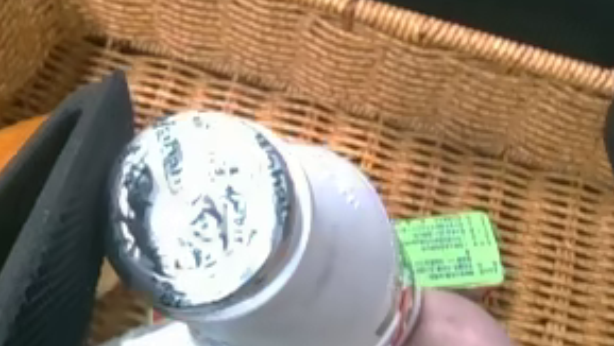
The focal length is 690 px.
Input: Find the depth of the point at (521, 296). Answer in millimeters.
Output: Roughly 274 mm from the viewpoint.
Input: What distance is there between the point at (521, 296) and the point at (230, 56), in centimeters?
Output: Roughly 15 cm in a straight line.
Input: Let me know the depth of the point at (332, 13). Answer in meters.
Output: I'd estimate 0.25 m.
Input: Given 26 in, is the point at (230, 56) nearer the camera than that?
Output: Yes.
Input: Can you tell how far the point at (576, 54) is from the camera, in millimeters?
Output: It's 331 mm away.
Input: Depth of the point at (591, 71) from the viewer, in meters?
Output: Around 0.25 m.
